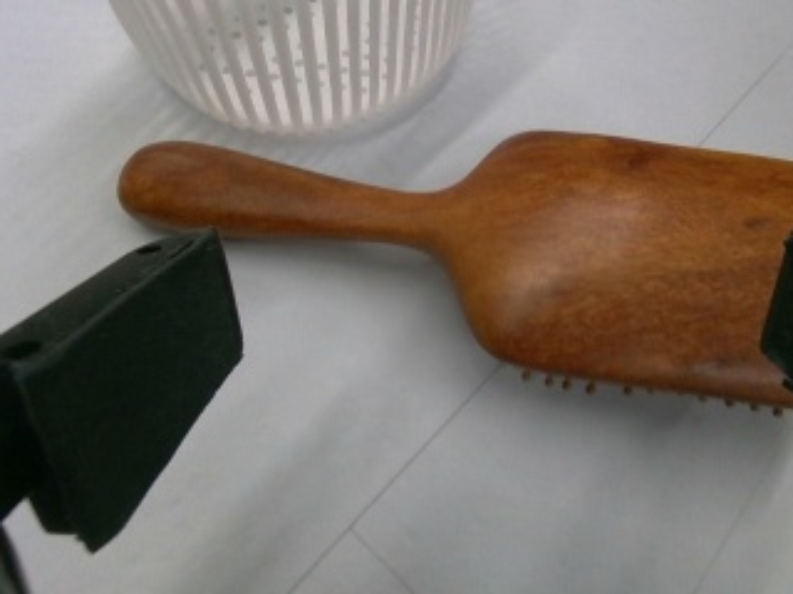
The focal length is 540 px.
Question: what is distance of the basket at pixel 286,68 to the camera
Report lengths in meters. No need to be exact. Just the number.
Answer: 0.15

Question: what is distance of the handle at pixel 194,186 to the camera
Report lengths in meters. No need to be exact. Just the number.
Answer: 0.16

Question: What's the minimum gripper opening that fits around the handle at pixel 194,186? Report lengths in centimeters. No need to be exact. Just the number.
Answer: 2

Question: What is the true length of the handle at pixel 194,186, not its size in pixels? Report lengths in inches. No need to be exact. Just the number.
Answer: 4

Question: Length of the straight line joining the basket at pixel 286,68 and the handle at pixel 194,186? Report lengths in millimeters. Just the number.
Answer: 45

